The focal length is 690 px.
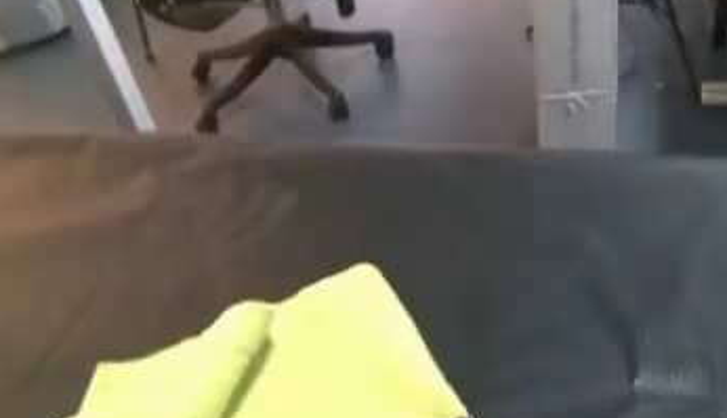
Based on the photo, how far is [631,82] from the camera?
177.3 centimetres

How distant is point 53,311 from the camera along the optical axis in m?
0.321

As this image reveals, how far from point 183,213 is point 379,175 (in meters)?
0.100

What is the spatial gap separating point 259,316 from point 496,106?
66.71 inches

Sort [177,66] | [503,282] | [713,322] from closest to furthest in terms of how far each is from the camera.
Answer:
[713,322] < [503,282] < [177,66]

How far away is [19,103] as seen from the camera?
2.383 metres

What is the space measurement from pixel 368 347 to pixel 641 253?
0.390 feet

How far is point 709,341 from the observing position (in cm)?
23.6

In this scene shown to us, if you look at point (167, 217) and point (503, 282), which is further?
point (167, 217)

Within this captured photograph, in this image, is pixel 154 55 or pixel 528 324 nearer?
pixel 528 324

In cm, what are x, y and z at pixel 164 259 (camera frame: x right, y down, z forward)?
(-9.2, 2.5, 33.5)

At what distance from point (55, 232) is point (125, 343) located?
0.102m

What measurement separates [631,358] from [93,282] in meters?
0.240

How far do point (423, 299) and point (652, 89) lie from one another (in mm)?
1659

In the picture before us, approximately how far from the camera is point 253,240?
1.092 ft

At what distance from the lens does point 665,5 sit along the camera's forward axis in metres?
1.970

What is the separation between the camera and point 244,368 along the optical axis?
26.5 centimetres

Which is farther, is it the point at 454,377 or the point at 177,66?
the point at 177,66

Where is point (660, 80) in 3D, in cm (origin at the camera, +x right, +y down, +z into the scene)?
(77.1, -33.1, 175.5)

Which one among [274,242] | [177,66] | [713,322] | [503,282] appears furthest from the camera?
[177,66]

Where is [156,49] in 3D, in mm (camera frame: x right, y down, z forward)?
(-697, -537, 2509)

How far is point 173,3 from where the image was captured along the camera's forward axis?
1830mm

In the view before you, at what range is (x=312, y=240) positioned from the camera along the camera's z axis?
0.324 m
